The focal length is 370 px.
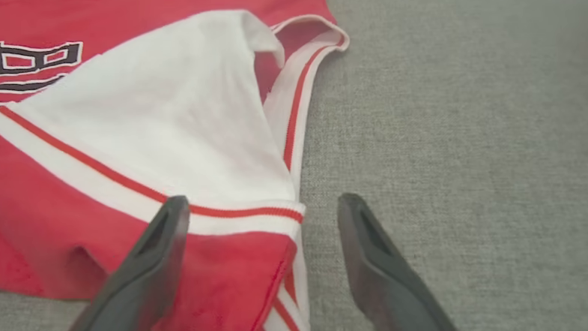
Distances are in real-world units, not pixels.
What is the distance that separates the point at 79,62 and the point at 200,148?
110 mm

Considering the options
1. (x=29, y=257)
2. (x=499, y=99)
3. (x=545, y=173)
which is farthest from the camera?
(x=499, y=99)

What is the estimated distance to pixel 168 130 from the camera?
14.3 cm

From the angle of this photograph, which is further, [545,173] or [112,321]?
[545,173]

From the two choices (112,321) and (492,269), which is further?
(492,269)

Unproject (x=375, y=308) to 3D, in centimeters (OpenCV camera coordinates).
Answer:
(1.7, 3.0, 7.9)

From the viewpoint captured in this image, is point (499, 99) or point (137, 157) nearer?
point (137, 157)

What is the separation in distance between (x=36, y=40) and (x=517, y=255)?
0.871ft

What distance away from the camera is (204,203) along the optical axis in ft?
0.418

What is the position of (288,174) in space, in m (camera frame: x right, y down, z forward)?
(-0.003, 0.003, 0.131)

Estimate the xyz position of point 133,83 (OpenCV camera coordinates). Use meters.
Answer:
(-0.067, -0.034, 0.148)

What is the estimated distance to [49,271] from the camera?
0.120 m

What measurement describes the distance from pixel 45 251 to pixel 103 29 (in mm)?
148

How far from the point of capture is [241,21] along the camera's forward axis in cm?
14.8

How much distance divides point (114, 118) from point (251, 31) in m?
0.067

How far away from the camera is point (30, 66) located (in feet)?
0.633

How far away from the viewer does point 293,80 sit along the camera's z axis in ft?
0.569

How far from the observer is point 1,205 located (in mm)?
124

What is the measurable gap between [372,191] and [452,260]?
36mm

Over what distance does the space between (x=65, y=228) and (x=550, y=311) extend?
157mm

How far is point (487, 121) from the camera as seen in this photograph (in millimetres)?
162

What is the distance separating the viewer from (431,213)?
13.7 centimetres

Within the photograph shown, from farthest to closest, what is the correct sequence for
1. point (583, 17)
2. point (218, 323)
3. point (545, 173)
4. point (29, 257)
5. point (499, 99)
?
point (583, 17), point (499, 99), point (545, 173), point (29, 257), point (218, 323)
